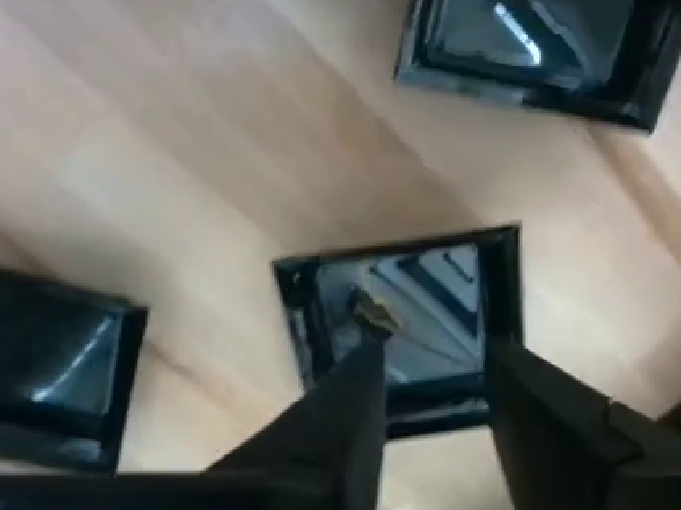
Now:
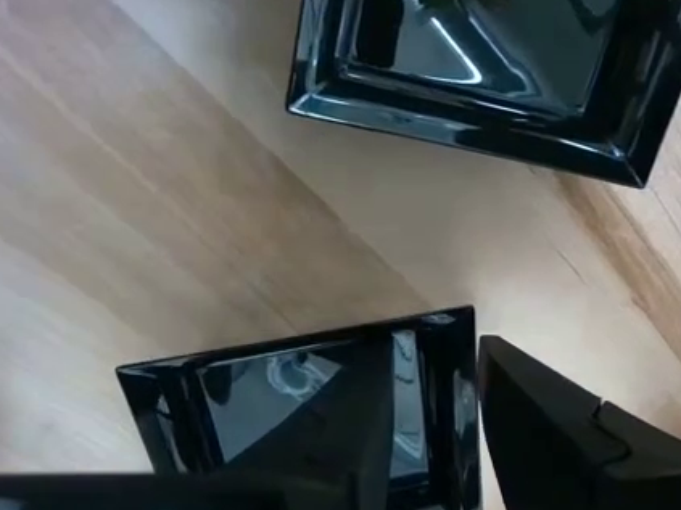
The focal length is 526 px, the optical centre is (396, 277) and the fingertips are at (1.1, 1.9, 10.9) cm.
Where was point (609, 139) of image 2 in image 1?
[627, 97]
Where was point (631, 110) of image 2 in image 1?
[646, 74]
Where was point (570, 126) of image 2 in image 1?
[599, 89]
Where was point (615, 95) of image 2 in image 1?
[633, 65]
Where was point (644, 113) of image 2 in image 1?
[655, 77]
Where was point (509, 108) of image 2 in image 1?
[556, 79]
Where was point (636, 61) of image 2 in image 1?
[649, 34]
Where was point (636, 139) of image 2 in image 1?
[647, 96]
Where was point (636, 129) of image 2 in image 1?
[648, 90]
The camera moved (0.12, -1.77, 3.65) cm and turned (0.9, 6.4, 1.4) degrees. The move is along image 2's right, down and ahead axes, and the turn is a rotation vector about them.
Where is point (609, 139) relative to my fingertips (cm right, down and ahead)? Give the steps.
Match in image 1: (627, 97)
Lens distortion: small
Without the rotation = (627, 97) rotated by (-0.9, -6.4, -1.4) degrees = (555, 109)
Parallax in x = 555 - 609 = -54 px
Pixels from centre = 555 - 396 = 159 px
Depth = (focal length * move right - pixels from centre * move ahead) / parallax = (526 * 0.12 - 159 * 3.65) / (-54) = (63.12 - 580.35) / (-54) = -517.23 / (-54) = 9.6 cm
Right of the camera = (x - centre x) * depth / focal length = (609 - 396) * 9.6 / 526 = 3.9 cm
Down from the camera = (y - centre y) * depth / focal length = (139 - 277) * 9.6 / 526 = -2.5 cm
From the fingertips = (right, down, depth) - fingertips = (3.9, -2.5, 9.6) - (1.1, 1.9, 10.9) = (2.8, -4.4, -1.3) cm
Is that point where the fingertips would close? no
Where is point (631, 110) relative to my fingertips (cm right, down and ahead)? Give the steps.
Match in image 1: (646, 74)
Lens distortion: small
Without the rotation = (646, 74) rotated by (-0.9, -6.4, -1.4) degrees = (572, 87)
Parallax in x = 572 - 631 = -59 px
Pixels from centre = 572 - 396 = 176 px
Depth = (focal length * move right - pixels from centre * move ahead) / parallax = (526 * 0.12 - 176 * 3.65) / (-59) = (63.12 - 642.4) / (-59) = -579.28 / (-59) = 9.8 cm
Right of the camera = (x - centre x) * depth / focal length = (631 - 396) * 9.8 / 526 = 4.4 cm
Down from the camera = (y - centre y) * depth / focal length = (110 - 277) * 9.8 / 526 = -3.1 cm
From the fingertips = (right, down, depth) - fingertips = (4.4, -3.1, 9.8) - (1.1, 1.9, 10.9) = (3.3, -5.0, -1.1) cm
Is that point where the fingertips would close? no
